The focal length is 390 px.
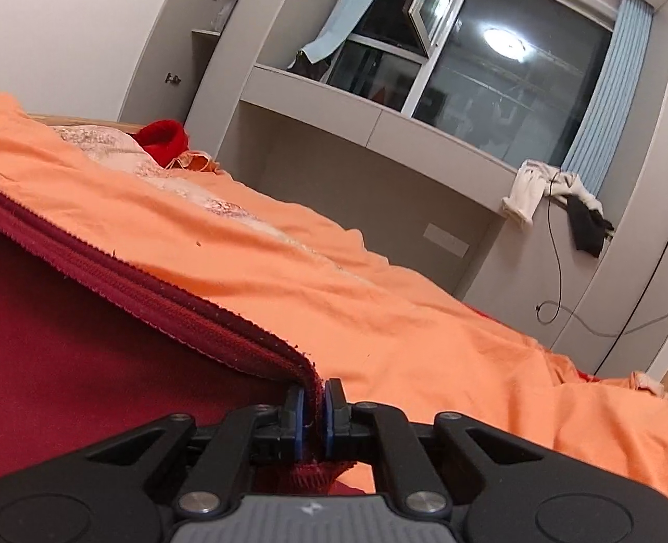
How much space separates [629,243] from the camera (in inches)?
51.76

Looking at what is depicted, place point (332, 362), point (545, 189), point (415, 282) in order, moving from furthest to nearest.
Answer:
point (545, 189) → point (415, 282) → point (332, 362)

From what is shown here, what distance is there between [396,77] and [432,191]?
2.703ft

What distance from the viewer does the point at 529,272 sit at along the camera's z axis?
1473mm

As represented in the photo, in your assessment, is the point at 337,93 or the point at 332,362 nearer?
the point at 332,362

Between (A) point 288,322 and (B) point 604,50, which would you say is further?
(B) point 604,50

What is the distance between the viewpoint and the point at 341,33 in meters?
1.870

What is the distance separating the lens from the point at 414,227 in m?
2.128

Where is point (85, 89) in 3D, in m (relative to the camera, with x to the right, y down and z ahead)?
(-1.192, -0.921, 1.446)

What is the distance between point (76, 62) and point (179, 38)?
0.636m

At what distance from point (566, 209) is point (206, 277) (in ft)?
5.052

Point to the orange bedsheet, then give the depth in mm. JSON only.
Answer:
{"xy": [412, 326], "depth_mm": 426}

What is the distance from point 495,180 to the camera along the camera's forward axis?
1.482 metres

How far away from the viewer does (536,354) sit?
409mm

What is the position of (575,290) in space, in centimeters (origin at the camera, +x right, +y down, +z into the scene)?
(103.4, 6.1, 141.9)

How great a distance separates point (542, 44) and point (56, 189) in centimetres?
276.3

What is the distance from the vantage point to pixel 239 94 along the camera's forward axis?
1.743 meters

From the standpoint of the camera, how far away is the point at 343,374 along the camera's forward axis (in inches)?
11.74
